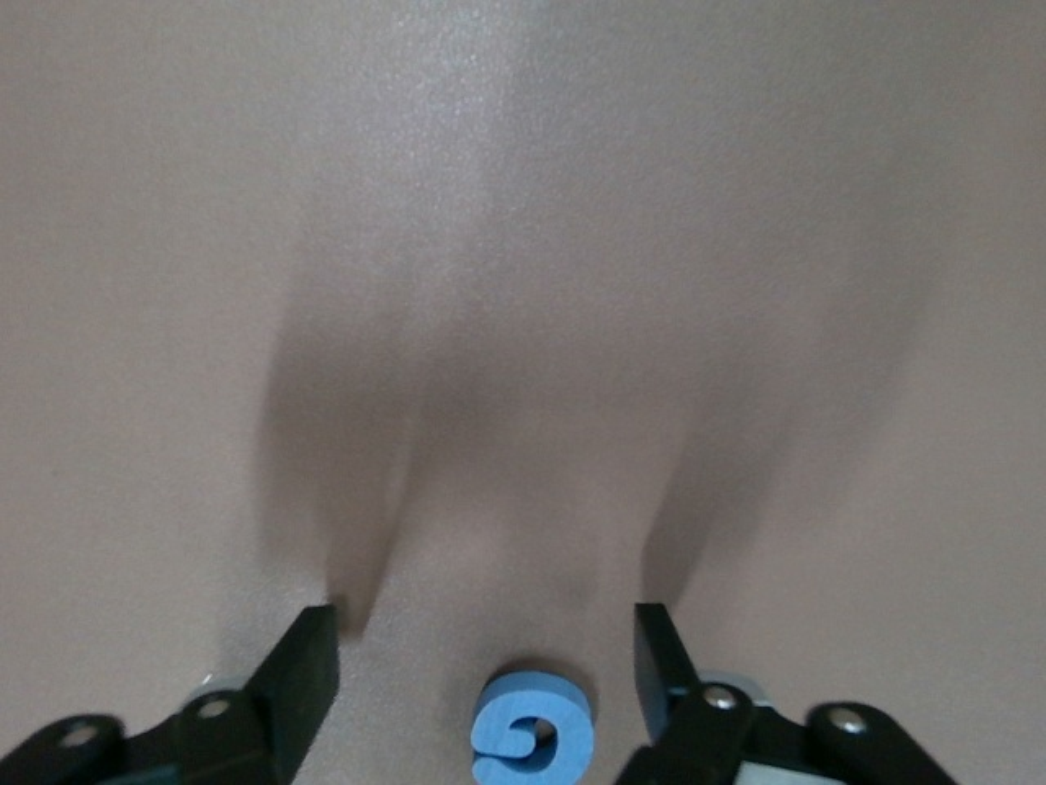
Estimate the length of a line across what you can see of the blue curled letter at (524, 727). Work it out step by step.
Actual span ~ 3.0 cm
Edges: (473, 727), (592, 727)
Span in pixels = 592 - 473 = 119 px
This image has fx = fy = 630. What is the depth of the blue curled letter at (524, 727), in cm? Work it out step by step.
Distance = focal length * actual span / span in pixels = 630 * 3.0 / 119 = 15.9 cm
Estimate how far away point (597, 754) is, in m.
0.17
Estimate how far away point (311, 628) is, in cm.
13.8
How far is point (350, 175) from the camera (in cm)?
14.2
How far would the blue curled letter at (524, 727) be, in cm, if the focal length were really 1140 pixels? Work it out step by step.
Distance = focal length * actual span / span in pixels = 1140 * 3.0 / 119 = 28.7 cm
